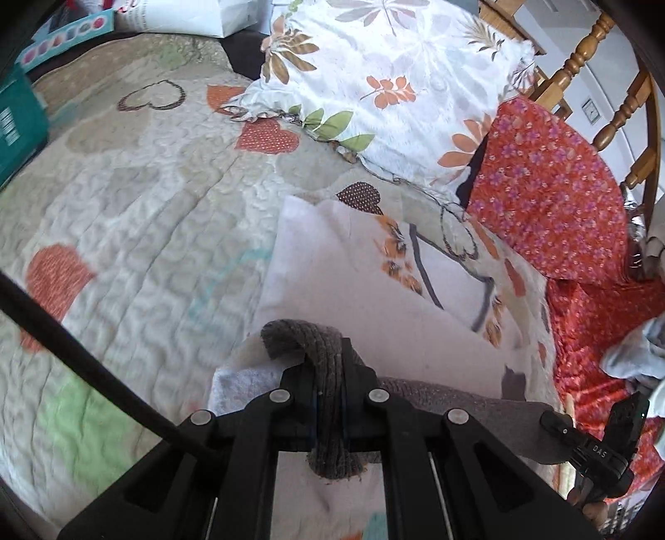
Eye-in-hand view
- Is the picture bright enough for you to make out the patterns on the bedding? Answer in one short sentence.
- Yes, the light is good enough to see the hearts and leaves on the bedding clearly.
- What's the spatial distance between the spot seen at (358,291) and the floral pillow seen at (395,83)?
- roughly 31.4 centimetres
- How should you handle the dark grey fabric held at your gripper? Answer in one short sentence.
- Keep a gentle but secure grip and move it slowly so it doesn't slip or snag.
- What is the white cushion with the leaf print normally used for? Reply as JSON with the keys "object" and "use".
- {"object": "white leaf-print pillow", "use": "supporting the head while resting or sleeping"}
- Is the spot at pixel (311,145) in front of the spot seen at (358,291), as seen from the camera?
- no
